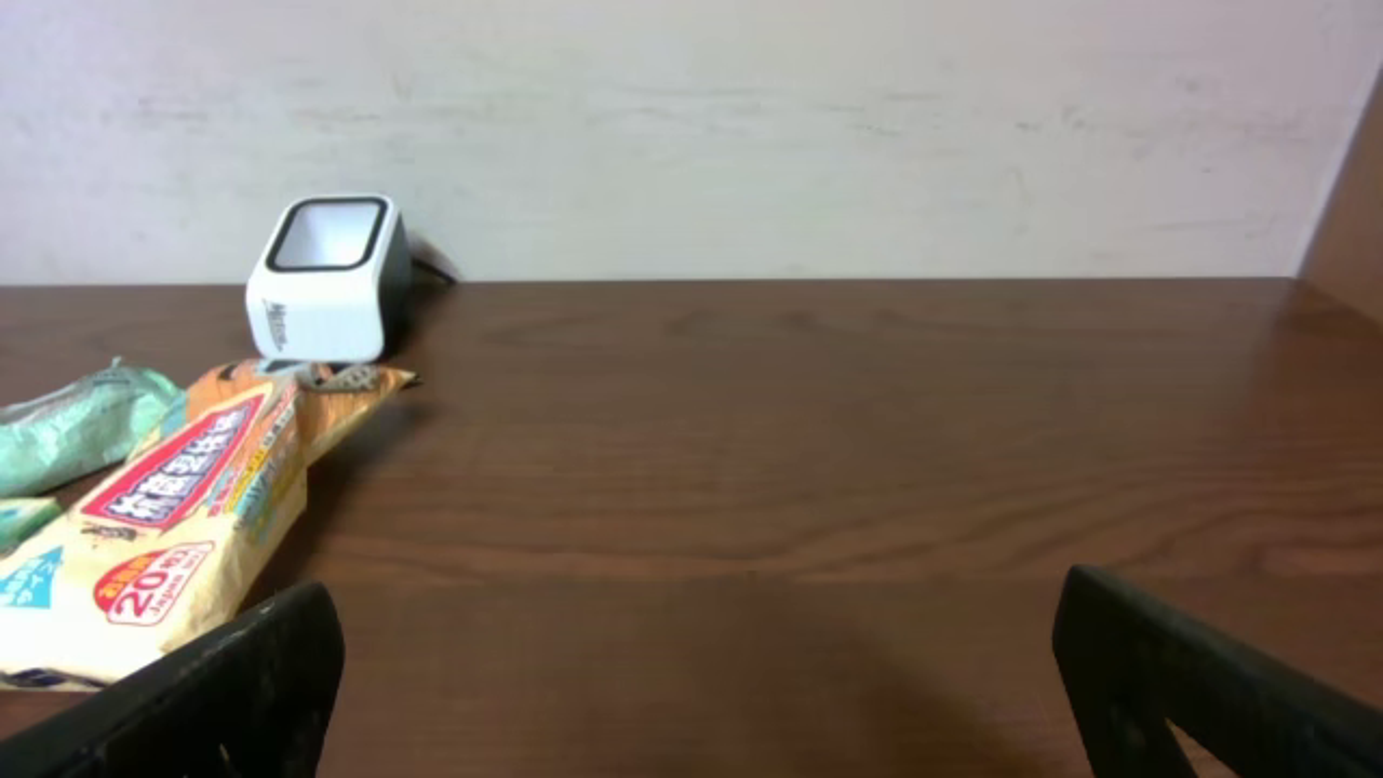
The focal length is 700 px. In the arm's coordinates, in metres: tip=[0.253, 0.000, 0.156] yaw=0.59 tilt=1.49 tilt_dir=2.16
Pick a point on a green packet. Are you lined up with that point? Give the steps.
Green packet: at (70, 433)
Where the gripper would land if lowered straight down: below the image
Gap right in the image ~ -0.332 m
Gap up in the image ~ 0.241 m
Image right, in the arm's axes = (cos(yaw), sin(yaw)) = (cos(0.59), sin(0.59)) = (0.831, 0.556)
Image up, in the arm's axes = (-sin(yaw), cos(yaw)) = (-0.556, 0.831)
Move = gap right * image right + gap up * image up = -0.332 * (0.831, 0.556) + 0.241 * (-0.556, 0.831) = (-0.410, 0.016) m
Target = tip + move = (0.253, 0.000) + (-0.410, 0.016) = (-0.157, 0.016) m
Distance to move = sqrt((-0.410)**2 + 0.016**2) = 0.410 m
Lined up (within 0.02 m)? 0.410 >= 0.02, so no
